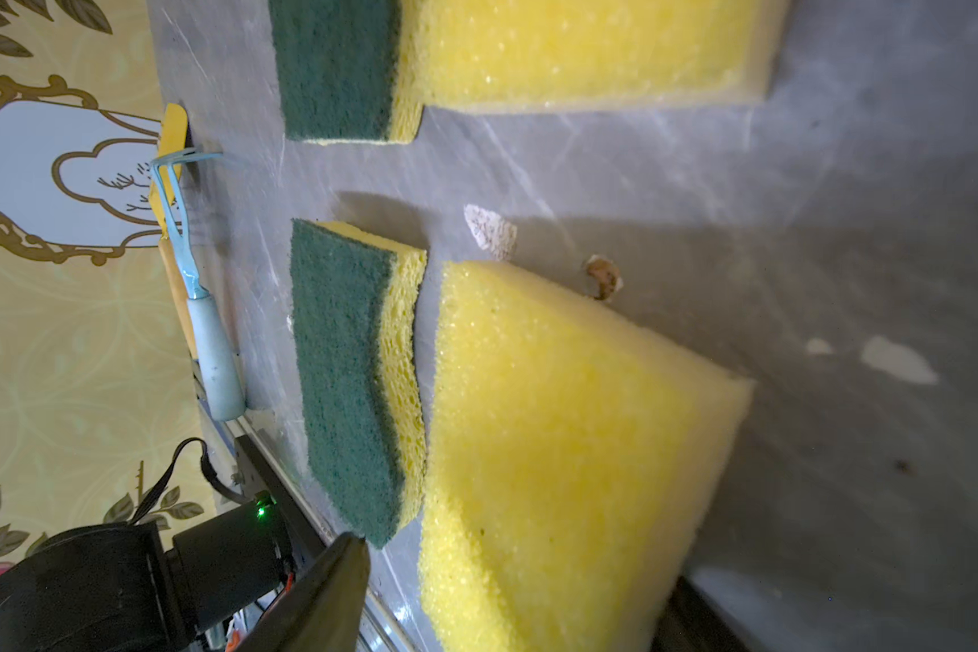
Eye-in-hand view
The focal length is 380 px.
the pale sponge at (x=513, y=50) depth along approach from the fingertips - 25 millimeters
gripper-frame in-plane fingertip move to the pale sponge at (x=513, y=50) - right: 5 millimeters, up: 100 millimeters
